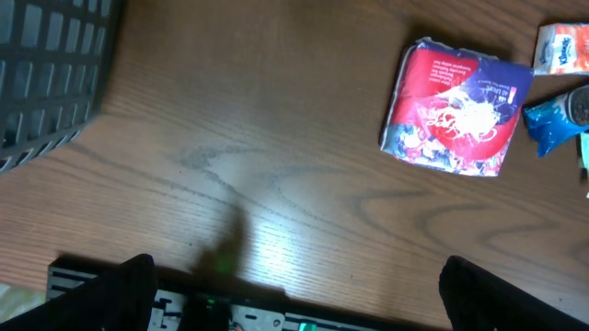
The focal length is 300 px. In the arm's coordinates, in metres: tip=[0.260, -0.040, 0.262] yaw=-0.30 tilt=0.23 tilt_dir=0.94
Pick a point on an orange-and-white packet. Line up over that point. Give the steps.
Orange-and-white packet: pixel (561, 58)
Where the gripper would land: (278, 140)
Error right in the image ≈ 0.308 m
Error up in the image ≈ 0.095 m
Image right, in the arm's axes = (cos(yaw), sin(yaw)) = (cos(-0.30), sin(-0.30)) = (0.955, -0.296)
Image up, in the arm's axes = (-sin(yaw), cos(yaw)) = (0.296, 0.955)
Move = error right · image right + error up · image up = 0.308 · (0.955, -0.296) + 0.095 · (0.296, 0.955) = (0.322, 0.000) m
New position = tip + move = (0.260, -0.040) + (0.322, 0.000) = (0.582, -0.040) m
Length of the move = √(0.322² + 0.000²) = 0.322 m
Lined up before moving (within 0.02 m)? 0.322 ≥ 0.02, so no
